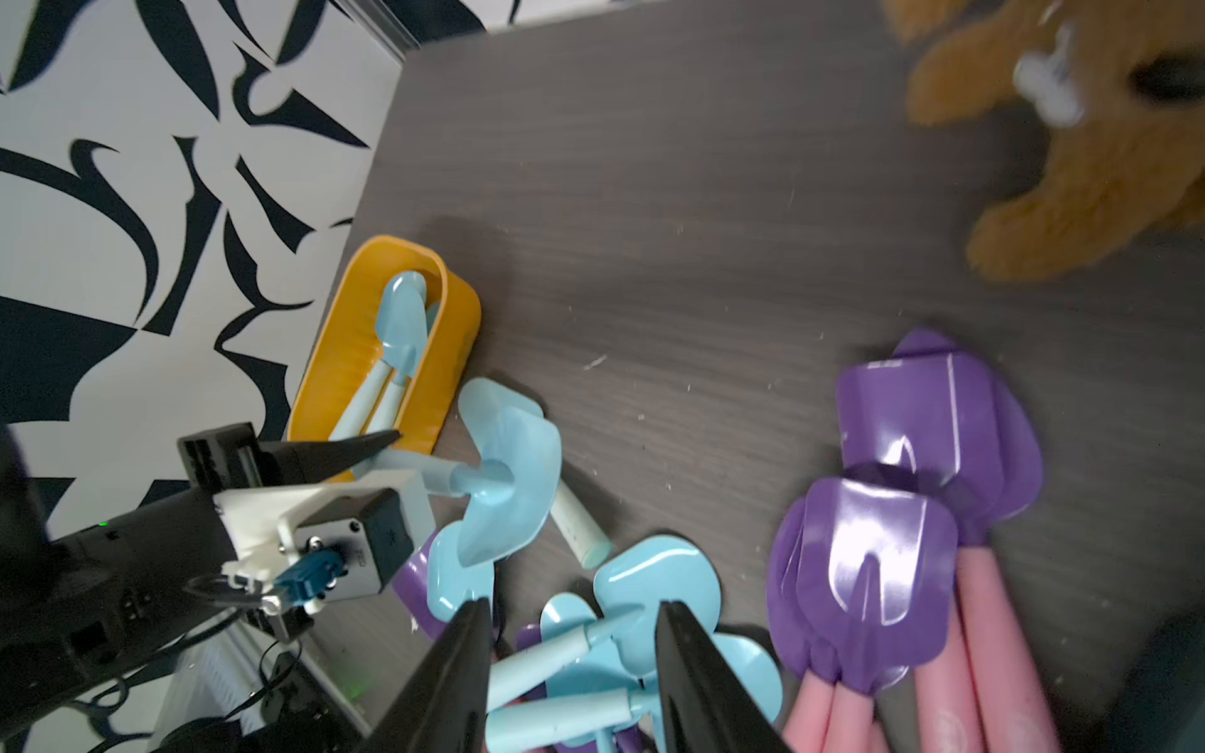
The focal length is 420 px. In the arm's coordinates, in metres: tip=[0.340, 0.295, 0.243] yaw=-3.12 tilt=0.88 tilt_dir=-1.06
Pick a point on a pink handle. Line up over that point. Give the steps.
Pink handle: at (1018, 725)
Spot straight below the gripper: (748, 549)
Error right in the picture ≈ 0.116 m
Error up in the picture ≈ -0.065 m
Picture right, in the arm's axes = (cos(yaw), sin(yaw)) = (cos(-3.12), sin(-3.12)) = (-1.000, -0.022)
Picture up, in the arm's axes = (-sin(yaw), cos(yaw)) = (0.022, -1.000)
Move = error right × picture right + error up × picture up = 0.116 × (-1.000, -0.022) + (-0.065) × (0.022, -1.000) = (-0.117, 0.062) m
New position = tip + move = (0.340, 0.295) + (-0.117, 0.062) = (0.223, 0.357) m
Distance to move = √((-0.117)² + 0.062²) = 0.132 m
Lined up already (within 0.02 m)? 0.132 ≥ 0.02, so no
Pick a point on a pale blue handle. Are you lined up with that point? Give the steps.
Pale blue handle: at (358, 409)
Spot straight below the gripper: (748, 549)
Error right in the picture ≈ -0.385 m
Error up in the picture ≈ 0.120 m
Picture right, in the arm's axes = (cos(yaw), sin(yaw)) = (cos(-3.12), sin(-3.12)) = (-1.000, -0.022)
Picture up, in the arm's axes = (-sin(yaw), cos(yaw)) = (0.022, -1.000)
Move = error right × picture right + error up × picture up = -0.385 × (-1.000, -0.022) + 0.120 × (0.022, -1.000) = (0.388, -0.112) m
New position = tip + move = (0.340, 0.295) + (0.388, -0.112) = (0.728, 0.183) m
Distance to move = √(0.388² + (-0.112)²) = 0.404 m
Lined up (within 0.02 m)? 0.404 ≥ 0.02, so no
